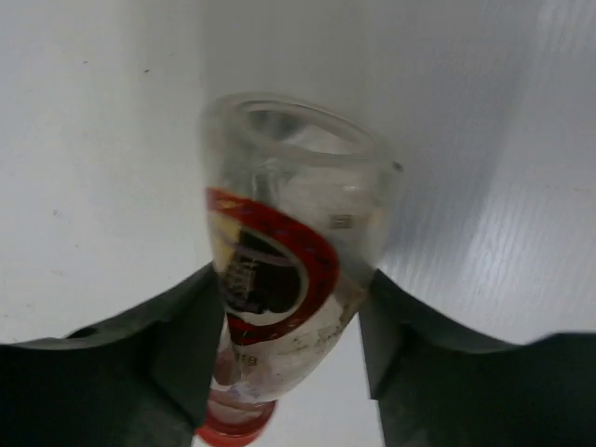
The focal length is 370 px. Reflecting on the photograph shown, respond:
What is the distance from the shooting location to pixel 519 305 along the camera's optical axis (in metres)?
0.155

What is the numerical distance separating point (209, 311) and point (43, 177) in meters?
0.109

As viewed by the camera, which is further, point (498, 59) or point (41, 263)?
point (41, 263)

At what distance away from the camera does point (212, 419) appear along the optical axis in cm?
14.8

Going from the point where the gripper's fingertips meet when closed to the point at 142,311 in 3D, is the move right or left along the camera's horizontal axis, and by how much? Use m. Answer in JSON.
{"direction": "left", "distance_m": 0.035}

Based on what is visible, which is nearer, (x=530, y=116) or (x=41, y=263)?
(x=530, y=116)

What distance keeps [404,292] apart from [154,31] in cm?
12.1

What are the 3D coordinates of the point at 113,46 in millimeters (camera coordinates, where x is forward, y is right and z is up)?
(131, -70, 64)

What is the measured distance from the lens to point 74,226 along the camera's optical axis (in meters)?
0.173

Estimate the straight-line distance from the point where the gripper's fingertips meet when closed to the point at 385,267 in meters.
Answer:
0.040

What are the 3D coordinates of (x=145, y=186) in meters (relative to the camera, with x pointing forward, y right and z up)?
(0.157, -0.069, 0.015)

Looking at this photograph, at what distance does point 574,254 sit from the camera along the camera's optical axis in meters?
0.141

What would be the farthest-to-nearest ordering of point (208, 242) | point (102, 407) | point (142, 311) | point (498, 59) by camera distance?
1. point (208, 242)
2. point (498, 59)
3. point (142, 311)
4. point (102, 407)

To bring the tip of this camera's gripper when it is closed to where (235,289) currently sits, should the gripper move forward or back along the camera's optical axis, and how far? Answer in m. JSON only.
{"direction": "back", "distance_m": 0.040}

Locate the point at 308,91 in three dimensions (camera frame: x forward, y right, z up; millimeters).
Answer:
(129, 1, 45)

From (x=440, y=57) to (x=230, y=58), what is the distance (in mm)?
71

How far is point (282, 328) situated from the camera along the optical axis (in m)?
0.112

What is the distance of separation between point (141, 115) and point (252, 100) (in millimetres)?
47

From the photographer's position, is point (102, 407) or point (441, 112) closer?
point (102, 407)

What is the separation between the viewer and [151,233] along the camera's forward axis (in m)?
0.167

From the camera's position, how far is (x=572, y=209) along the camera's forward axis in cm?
13.3

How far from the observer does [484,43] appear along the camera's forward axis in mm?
113

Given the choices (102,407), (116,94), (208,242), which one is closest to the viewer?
(102,407)

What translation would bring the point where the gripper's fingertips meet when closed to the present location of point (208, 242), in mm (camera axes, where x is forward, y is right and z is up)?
(15, -38, 9)

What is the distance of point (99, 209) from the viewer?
0.544 ft

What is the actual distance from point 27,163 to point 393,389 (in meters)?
0.175

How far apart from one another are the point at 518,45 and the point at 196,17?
0.344 feet
